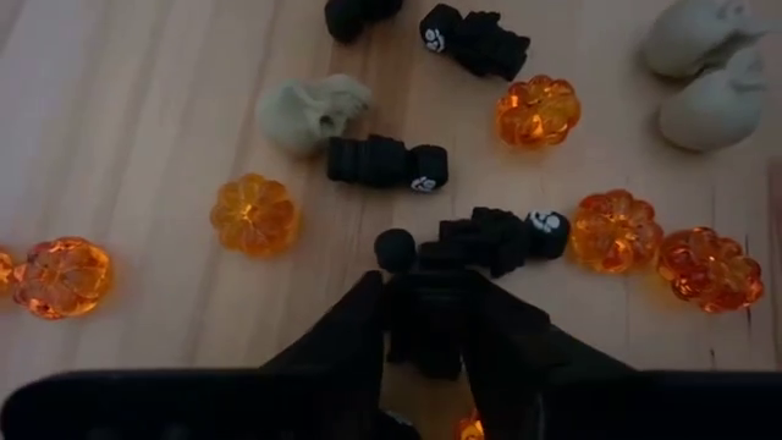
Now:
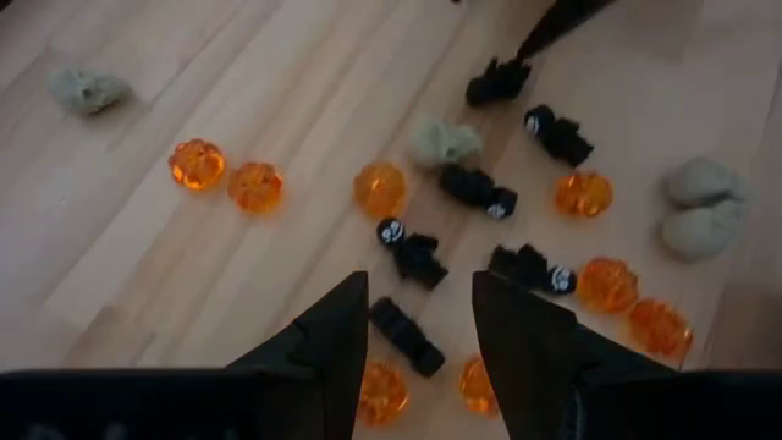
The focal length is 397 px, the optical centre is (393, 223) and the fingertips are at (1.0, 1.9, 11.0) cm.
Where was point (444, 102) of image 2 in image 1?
[304, 50]
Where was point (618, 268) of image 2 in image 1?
[621, 202]
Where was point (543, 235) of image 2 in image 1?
[500, 188]
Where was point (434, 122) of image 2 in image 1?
[287, 87]
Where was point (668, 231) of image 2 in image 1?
[669, 121]
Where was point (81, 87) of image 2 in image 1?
out of view
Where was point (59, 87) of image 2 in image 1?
out of view
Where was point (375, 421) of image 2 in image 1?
out of view
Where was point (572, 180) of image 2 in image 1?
[515, 99]
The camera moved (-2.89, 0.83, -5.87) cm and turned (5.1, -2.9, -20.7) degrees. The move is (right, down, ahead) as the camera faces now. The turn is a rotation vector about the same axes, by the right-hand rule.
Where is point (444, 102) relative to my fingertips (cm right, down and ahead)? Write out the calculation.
In image 1: (304, 50)
Lens distortion: small
Without the rotation = (304, 50) rotated by (-5.1, 2.9, 20.7) degrees = (385, 75)
Parallax in x = 385 - 444 = -59 px
Pixels from centre = 385 - 393 = -8 px
Depth = (focal length * move right - pixels from centre * move ahead) / parallax = (397 * (-2.89) - (-8) * (-5.87)) / (-59) = (-1147.33 - 46.96) / (-59) = -1194.29 / (-59) = 20.2 cm
Right of the camera = (x - centre x) * depth / focal length = (444 - 393) * 20.2 / 397 = 2.6 cm
Down from the camera = (y - centre y) * depth / focal length = (102 - 223) * 20.2 / 397 = -6.2 cm
Offset = (right, down, depth) - fingertips = (2.6, -6.2, 20.2) - (1.0, 1.9, 11.0) = (1.6, -8.1, 9.2) cm
Is that point where the fingertips would close? no
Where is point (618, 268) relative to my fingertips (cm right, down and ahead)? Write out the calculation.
In image 1: (621, 202)
Lens distortion: small
Without the rotation = (621, 202) rotated by (-5.1, 2.9, 20.7) degrees = (636, 325)
Parallax in y = 325 - 268 = 57 px
Pixels from centre = 325 - 223 = 102 px
Depth = (focal length * move down - pixels from centre * move ahead) / parallax = (397 * 0.83 - 102 * (-5.87)) / 57 = (329.51 - (-598.74)) / 57 = 928.25 / 57 = 16.3 cm
Right of the camera = (x - centre x) * depth / focal length = (618 - 393) * 16.3 / 397 = 9.2 cm
Down from the camera = (y - centre y) * depth / focal length = (268 - 223) * 16.3 / 397 = 1.8 cm
Offset = (right, down, depth) - fingertips = (9.2, 1.8, 16.3) - (1.0, 1.9, 11.0) = (8.2, -0.1, 5.3) cm
Is that point where the fingertips would close? no
